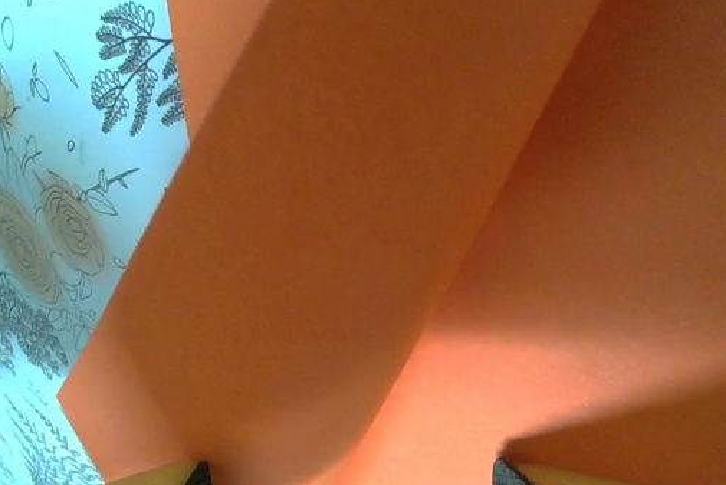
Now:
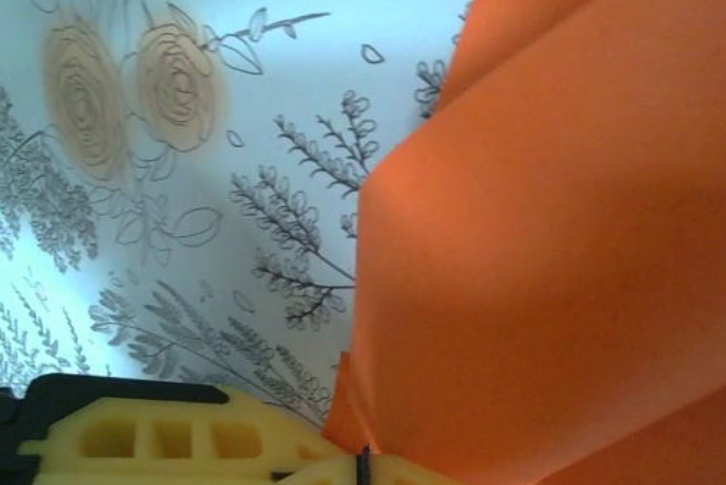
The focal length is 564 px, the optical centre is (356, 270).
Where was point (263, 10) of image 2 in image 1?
[103, 170]
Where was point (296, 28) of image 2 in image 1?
[125, 180]
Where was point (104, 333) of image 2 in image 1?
hidden
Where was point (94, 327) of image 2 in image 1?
hidden
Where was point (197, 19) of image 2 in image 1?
[68, 180]
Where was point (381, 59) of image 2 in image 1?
hidden
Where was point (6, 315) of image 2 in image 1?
[26, 421]
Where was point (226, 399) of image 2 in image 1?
moved
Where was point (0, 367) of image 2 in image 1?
[35, 466]
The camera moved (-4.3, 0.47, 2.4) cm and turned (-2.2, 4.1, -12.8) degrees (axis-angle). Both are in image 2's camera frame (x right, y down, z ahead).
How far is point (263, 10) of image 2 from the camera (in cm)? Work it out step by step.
Same point in image 1: (103, 170)
Lens distortion: small
Without the rotation = (103, 170) rotated by (2.2, -4.1, 12.8) degrees = (83, 83)
Shift in x = 83 − 263 = -180 px
Pixels from centre = 83 − 356 = -273 px
Depth = (focal length × move right − pixels from centre × move ahead) ÷ shift = (564 × (-4.3) − (-273) × 2.4) ÷ (-180) = (-2425.2 − (-655.2)) ÷ (-180) = -1770 ÷ (-180) = 9.8 cm
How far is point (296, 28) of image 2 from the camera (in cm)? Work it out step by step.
Same point in image 1: (125, 180)
Lens distortion: small
Without the rotation = (125, 180) rotated by (2.2, -4.1, 12.8) degrees = (104, 99)
Shift in x = 104 − 296 = -192 px
Pixels from centre = 104 − 356 = -252 px
Depth = (focal length × move right − pixels from centre × move ahead) ÷ shift = (564 × (-4.3) − (-252) × 2.4) ÷ (-192) = (-2425.2 − (-604.8)) ÷ (-192) = -1820.4 ÷ (-192) = 9.5 cm
